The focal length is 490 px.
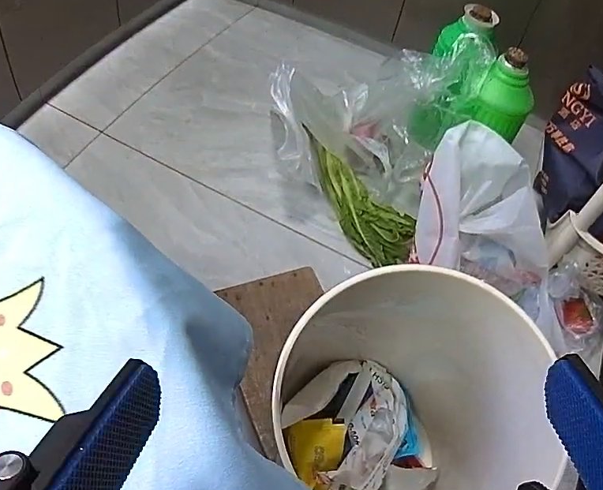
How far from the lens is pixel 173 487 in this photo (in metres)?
0.15

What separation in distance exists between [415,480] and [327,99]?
70.5cm

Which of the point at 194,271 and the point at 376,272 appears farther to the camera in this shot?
the point at 194,271

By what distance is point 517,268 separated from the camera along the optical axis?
84.4 cm

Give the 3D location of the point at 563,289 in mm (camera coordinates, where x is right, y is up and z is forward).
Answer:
(452, -80, 751)

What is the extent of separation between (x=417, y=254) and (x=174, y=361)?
650mm

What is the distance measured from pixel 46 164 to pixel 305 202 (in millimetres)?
739

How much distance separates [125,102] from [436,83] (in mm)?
698

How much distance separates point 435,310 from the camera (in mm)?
356

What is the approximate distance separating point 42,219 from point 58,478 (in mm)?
157

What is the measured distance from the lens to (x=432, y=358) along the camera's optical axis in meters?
0.41

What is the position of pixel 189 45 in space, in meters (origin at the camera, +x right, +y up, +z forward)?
(-0.306, 0.519, 1.177)

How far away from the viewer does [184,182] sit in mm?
937

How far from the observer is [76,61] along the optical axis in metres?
1.03

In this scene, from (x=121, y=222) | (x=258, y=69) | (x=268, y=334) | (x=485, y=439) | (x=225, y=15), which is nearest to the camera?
(x=121, y=222)

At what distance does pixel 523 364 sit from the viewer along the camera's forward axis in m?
0.32

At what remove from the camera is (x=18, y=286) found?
0.18m

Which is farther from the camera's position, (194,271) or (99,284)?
(194,271)

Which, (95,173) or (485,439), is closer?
(485,439)

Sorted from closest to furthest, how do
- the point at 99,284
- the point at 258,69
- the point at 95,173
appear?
1. the point at 99,284
2. the point at 95,173
3. the point at 258,69

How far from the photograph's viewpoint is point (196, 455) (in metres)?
0.16

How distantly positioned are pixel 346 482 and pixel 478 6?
0.84m

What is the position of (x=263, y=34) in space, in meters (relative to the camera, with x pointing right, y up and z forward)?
(-0.115, 0.571, 1.234)
